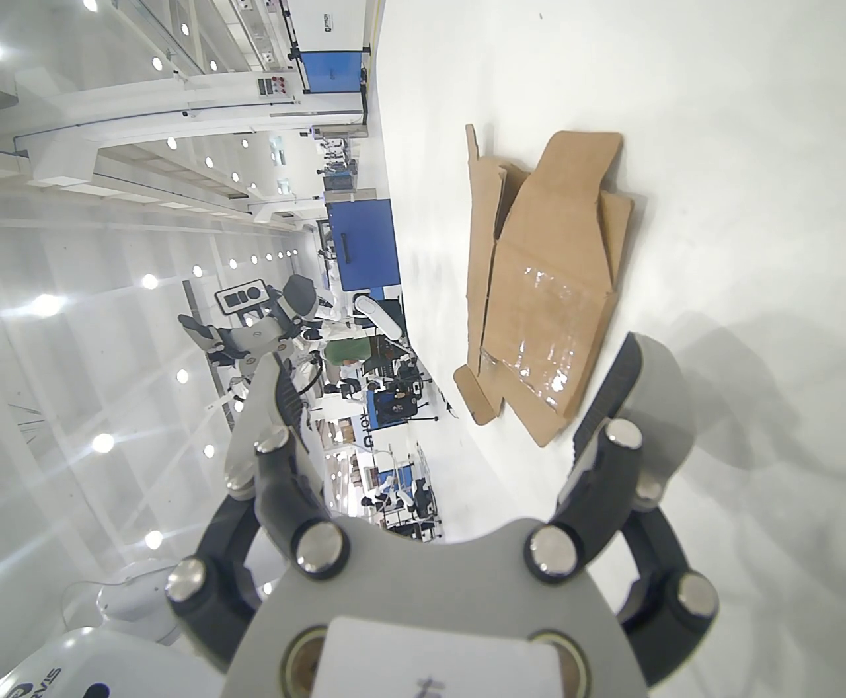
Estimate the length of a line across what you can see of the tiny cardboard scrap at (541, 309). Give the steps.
Real size ≈ 17.0 cm
Edges: (535, 440), (550, 139)
Size in pixels = √((550 − 535)² + (440 − 139)²) = 301 px
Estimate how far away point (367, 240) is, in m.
1.513
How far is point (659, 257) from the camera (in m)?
0.113
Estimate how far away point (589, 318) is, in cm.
14.0
